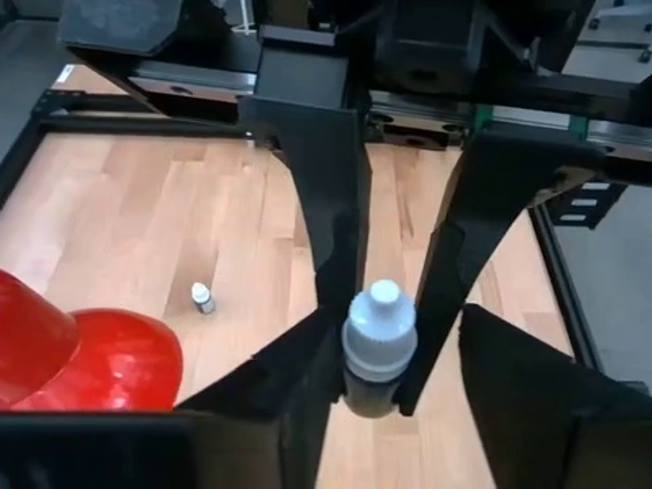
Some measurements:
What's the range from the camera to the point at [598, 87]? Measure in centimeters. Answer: Close to 10.9 centimeters.
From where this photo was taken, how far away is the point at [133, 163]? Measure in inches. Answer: It's 26.1 inches away.
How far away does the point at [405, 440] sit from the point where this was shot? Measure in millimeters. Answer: About 430 millimeters from the camera.
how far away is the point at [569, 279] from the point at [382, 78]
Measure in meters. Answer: Roughly 0.521 meters.
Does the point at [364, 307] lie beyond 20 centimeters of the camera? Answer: No.
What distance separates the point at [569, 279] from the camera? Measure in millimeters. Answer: That's 536 millimeters.
